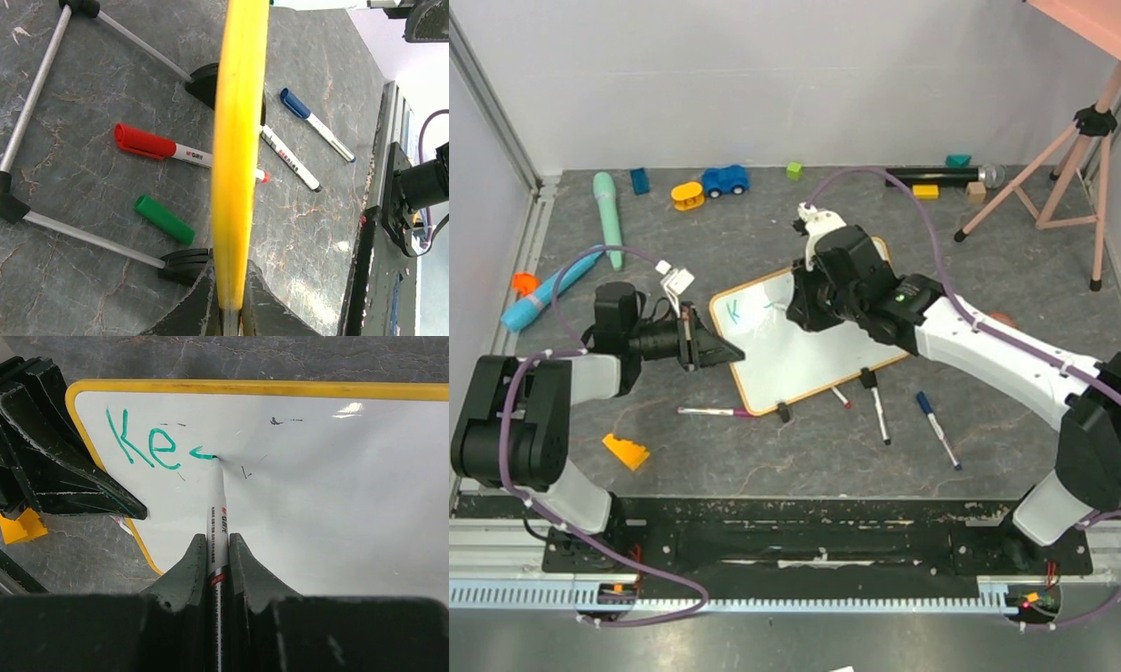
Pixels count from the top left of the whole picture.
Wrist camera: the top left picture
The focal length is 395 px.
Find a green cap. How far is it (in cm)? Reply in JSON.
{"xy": [163, 220], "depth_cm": 24.3}
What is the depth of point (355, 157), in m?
0.498
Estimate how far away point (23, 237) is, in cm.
18.6
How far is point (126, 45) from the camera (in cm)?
27.0
